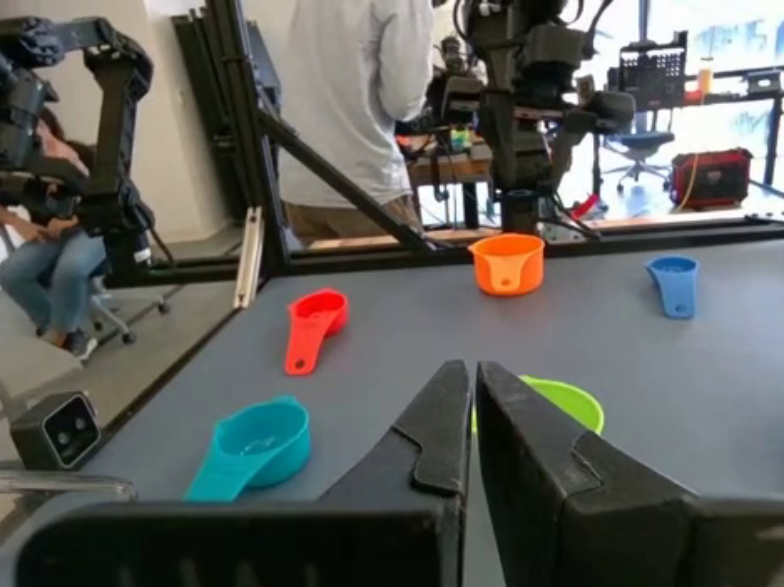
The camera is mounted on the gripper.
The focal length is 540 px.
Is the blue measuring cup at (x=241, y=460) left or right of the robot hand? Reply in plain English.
To bring the tool in line with the blue measuring cup at (x=241, y=460), nudge it left.

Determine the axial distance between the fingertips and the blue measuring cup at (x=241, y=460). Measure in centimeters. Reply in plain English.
The approach-axis offset between the TCP and the blue measuring cup at (x=241, y=460) is 20.3 centimeters.

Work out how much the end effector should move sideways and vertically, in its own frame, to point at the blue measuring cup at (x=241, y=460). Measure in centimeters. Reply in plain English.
The alignment correction needed for the blue measuring cup at (x=241, y=460) in the gripper frame is 13.9 centimeters to the left and 16.9 centimeters down.

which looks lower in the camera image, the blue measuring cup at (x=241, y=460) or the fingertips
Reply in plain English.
The blue measuring cup at (x=241, y=460) is lower in the camera image.

